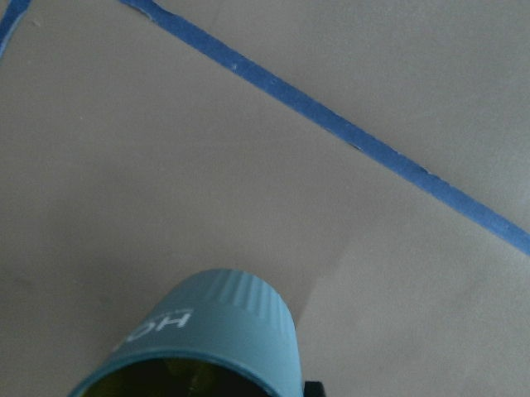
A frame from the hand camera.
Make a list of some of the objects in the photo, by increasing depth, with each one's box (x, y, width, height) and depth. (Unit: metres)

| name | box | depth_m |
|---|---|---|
| blue tape strip | [120, 0, 410, 255] | 0.201 |
| blue tape strip | [0, 0, 31, 58] | 0.201 |

